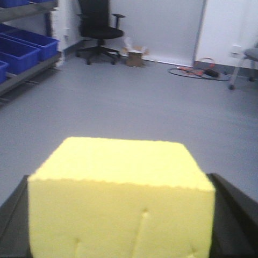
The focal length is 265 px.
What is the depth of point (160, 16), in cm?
355.7
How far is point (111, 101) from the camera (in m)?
2.56
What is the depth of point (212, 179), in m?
0.12
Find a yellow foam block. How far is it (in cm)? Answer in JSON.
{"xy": [120, 199], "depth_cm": 7.7}
